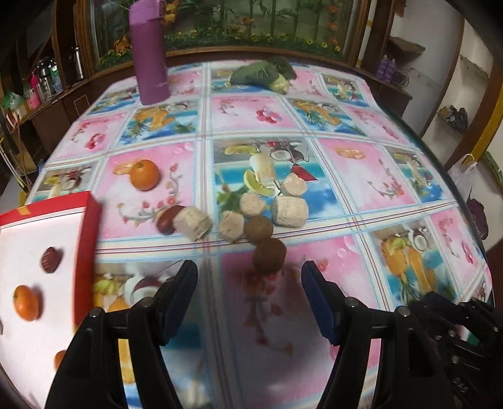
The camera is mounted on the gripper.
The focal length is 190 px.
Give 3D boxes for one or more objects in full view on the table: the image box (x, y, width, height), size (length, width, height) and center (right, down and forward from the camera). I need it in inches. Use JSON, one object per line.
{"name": "brown ball", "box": [252, 238, 35, 38], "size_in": [0.9, 0.9, 0.8], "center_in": [0.5, 1.6, 5.4]}
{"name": "beige food chunk", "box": [173, 206, 39, 35], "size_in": [1.0, 0.7, 0.9], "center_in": [-1.8, 0.6, 5.8]}
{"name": "beige food chunk", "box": [271, 195, 37, 33], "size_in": [1.1, 0.7, 0.9], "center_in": [1.2, 0.3, 6.4]}

